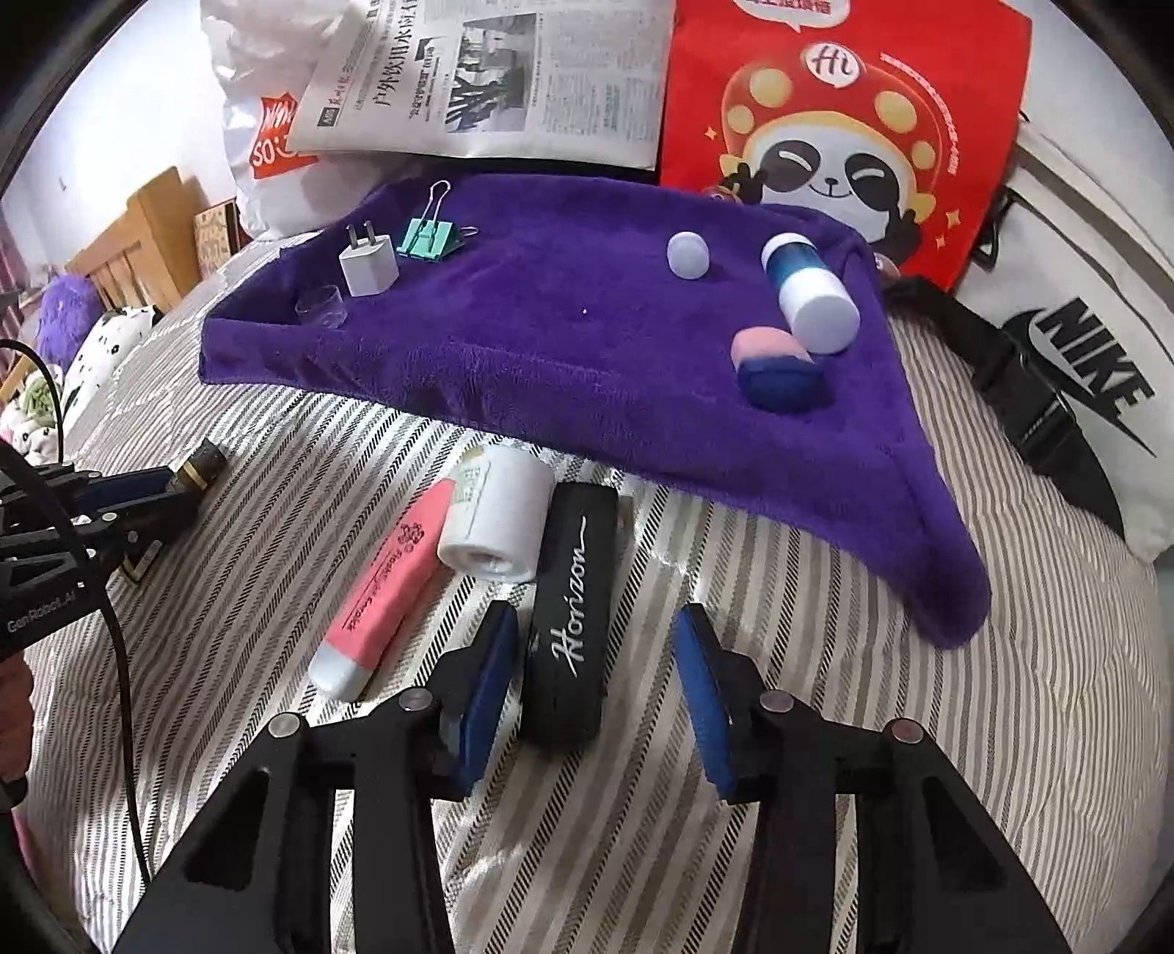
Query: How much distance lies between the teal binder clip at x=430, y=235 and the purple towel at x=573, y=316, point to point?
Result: 12.8 cm
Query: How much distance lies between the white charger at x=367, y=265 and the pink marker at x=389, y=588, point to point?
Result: 19.3 cm
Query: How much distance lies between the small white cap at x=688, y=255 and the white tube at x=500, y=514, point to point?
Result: 18.5 cm
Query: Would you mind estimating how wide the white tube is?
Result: 2.7 cm
